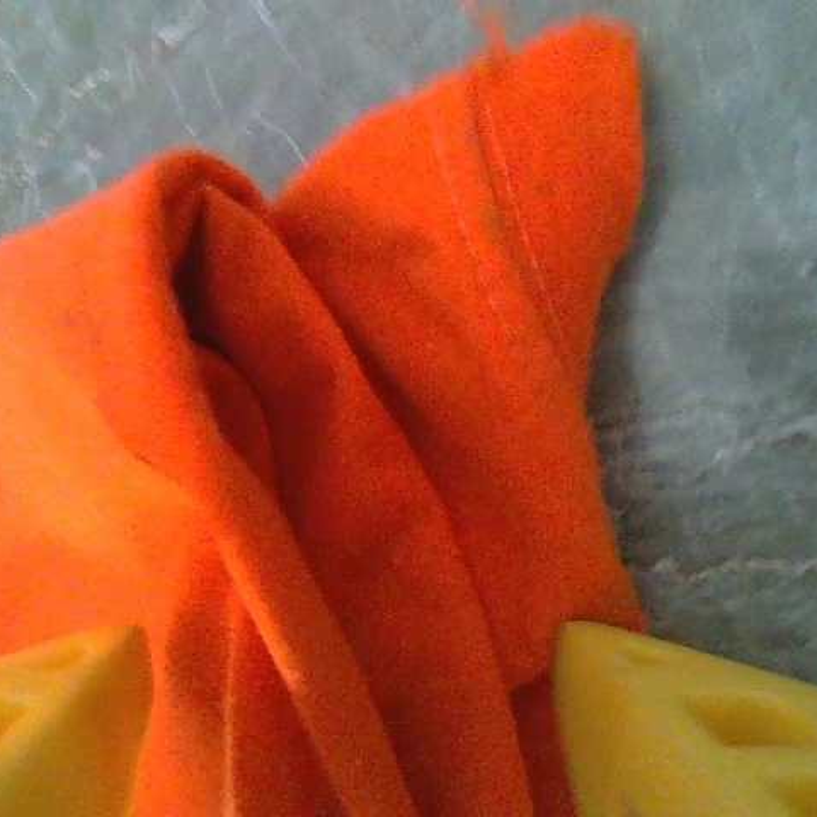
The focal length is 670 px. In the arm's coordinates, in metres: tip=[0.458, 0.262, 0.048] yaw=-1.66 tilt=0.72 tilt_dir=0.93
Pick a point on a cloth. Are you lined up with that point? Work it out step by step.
Cloth: at (279, 434)
Going straight down, the gripper lands at: (351, 653)
Offset right in the image ≈ -0.017 m
Offset up in the image ≈ 0.030 m
Image right, in the arm's axes = (cos(yaw), sin(yaw)) = (cos(-1.66), sin(-1.66)) = (-0.089, -0.996)
Image up, in the arm's axes = (-sin(yaw), cos(yaw)) = (0.996, -0.089)
Move = offset right × image right + offset up × image up = -0.017 × (-0.089, -0.996) + 0.030 × (0.996, -0.089) = (0.031, 0.014) m
Target = tip + move = (0.458, 0.262) + (0.031, 0.014) = (0.489, 0.276) m
Distance to move = √(0.031² + 0.014²) = 0.034 m
Lined up (within 0.02 m)? 0.034 ≥ 0.02, so no
